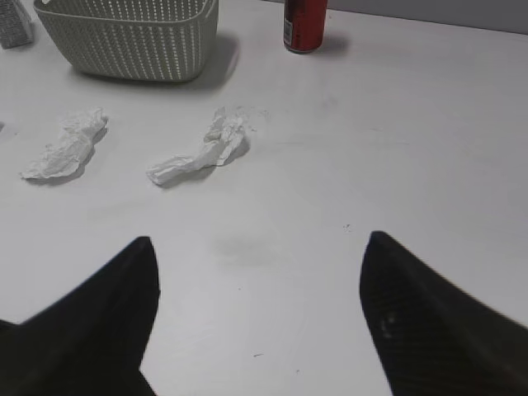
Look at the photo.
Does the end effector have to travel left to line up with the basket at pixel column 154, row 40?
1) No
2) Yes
2
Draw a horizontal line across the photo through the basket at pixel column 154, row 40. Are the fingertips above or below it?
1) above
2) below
2
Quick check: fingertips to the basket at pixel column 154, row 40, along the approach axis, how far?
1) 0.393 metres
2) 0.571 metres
1
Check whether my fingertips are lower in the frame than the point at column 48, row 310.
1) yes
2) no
2
